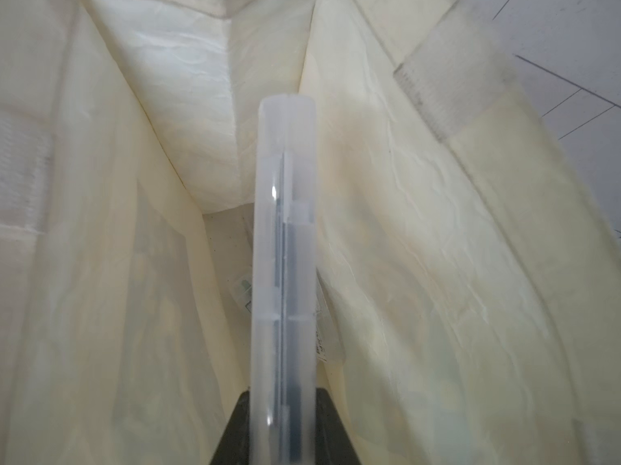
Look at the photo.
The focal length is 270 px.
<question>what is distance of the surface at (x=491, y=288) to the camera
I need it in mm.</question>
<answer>Looks like 140mm.</answer>
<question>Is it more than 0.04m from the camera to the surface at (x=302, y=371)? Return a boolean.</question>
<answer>True</answer>
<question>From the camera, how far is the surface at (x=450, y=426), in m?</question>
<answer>It's 0.170m away.</answer>
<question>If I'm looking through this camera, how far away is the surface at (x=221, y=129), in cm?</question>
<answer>I'd say 19.4cm.</answer>
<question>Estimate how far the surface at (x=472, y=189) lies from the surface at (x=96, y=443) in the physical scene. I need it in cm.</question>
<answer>It comes to 20.3cm.</answer>
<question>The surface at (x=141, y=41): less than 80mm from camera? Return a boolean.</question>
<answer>False</answer>
